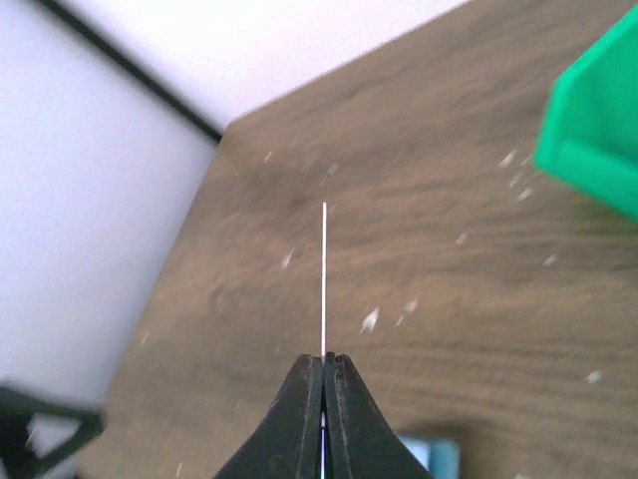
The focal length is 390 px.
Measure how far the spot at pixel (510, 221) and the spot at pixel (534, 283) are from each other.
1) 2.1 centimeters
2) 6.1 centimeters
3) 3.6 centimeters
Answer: 2) 6.1 centimeters
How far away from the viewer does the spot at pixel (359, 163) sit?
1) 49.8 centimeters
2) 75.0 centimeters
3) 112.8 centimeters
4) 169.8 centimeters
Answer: 1) 49.8 centimeters
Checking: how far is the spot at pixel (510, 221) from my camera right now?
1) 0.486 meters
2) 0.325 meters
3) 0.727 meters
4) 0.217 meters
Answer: 2) 0.325 meters
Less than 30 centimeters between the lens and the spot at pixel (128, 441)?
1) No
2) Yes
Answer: 1) No
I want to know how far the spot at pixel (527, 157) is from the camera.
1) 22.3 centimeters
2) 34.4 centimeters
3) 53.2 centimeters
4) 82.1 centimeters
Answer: 2) 34.4 centimeters
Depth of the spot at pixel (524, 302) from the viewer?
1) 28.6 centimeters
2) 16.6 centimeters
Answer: 1) 28.6 centimeters
